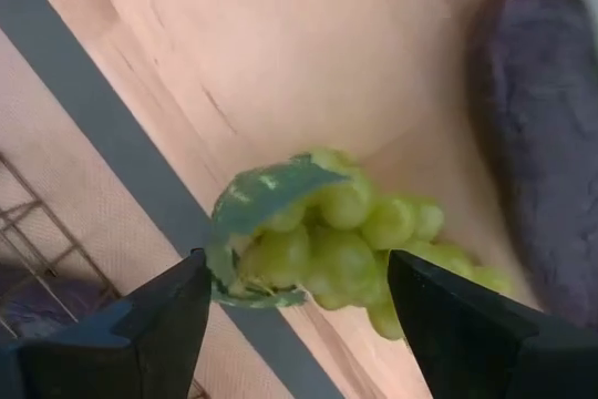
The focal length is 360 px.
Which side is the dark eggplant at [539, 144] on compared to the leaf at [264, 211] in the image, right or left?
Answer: right
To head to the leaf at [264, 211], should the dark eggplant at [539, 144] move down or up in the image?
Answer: down
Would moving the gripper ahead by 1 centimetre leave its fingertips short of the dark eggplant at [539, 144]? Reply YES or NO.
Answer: YES
